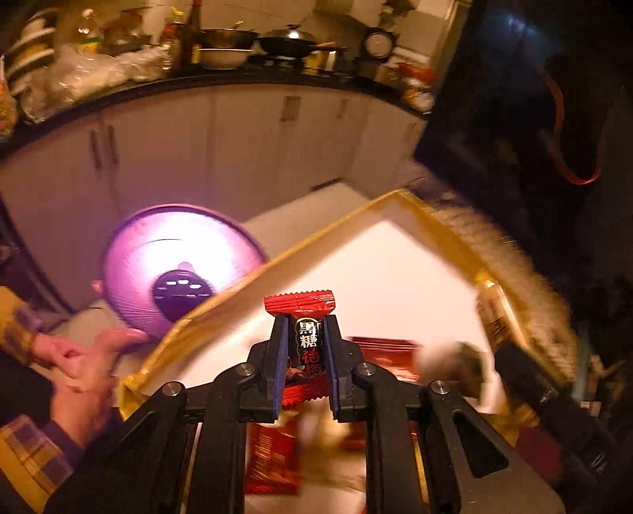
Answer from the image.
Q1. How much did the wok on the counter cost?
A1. The photo can't show what the wok cost.

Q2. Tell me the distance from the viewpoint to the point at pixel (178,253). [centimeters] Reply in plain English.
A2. About 44.8cm.

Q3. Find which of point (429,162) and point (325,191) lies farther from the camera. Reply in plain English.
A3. Point (325,191) lies farther out.

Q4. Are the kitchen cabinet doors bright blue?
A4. No, they're pale.

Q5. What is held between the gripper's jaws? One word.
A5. Candy

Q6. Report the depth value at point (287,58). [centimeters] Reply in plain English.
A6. Roughly 93.5cm.

